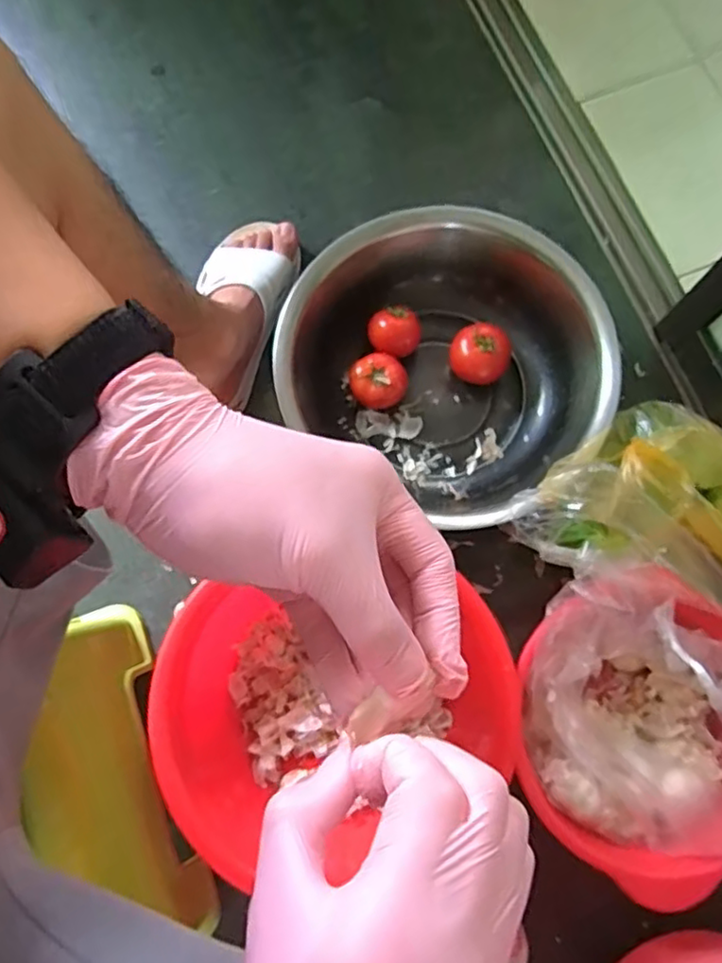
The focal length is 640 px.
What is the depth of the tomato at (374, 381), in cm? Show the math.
Endpoints: (348, 381), (408, 381)
True size ≈ 7.3 cm
Size in the image = 408 − 348 = 60 px
Depth = focal length × true size ÷ size in the image = 640 × 7.3 ÷ 60 = 77.9 cm
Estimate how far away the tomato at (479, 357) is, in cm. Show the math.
Endpoints: (479, 322), (479, 386)
True size ≈ 7.9 cm
Size in the image = 386 − 322 = 64 px
Depth = focal length × true size ÷ size in the image = 640 × 7.9 ÷ 64 = 79.0 cm
